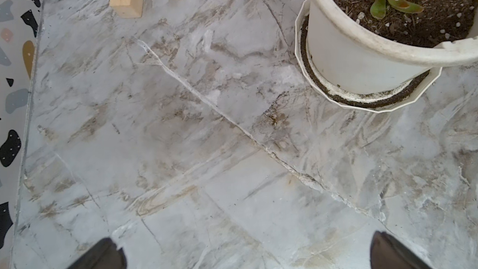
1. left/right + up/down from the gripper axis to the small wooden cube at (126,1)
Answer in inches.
left: 6.1 inches, up: 1.9 inches
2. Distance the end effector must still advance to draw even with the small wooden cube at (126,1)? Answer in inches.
11.4 inches
